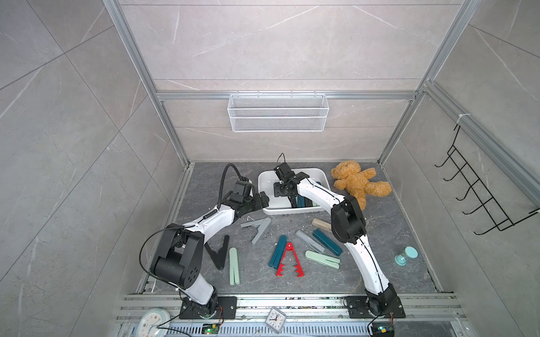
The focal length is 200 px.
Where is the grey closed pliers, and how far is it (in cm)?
(317, 246), 86.5 cm
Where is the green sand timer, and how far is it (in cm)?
(410, 252), 79.3 cm
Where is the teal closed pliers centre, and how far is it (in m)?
(278, 254), 0.858 m
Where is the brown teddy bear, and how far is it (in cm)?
(349, 175), 107.0 cm
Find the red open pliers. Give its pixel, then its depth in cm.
(289, 247), 87.5 cm
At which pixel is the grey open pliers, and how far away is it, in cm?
(264, 223), 95.3 cm
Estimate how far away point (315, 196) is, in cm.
69.6
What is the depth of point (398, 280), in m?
0.817
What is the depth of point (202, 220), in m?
0.530
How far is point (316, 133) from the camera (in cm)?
111.8
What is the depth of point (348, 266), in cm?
85.0
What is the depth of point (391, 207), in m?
1.036
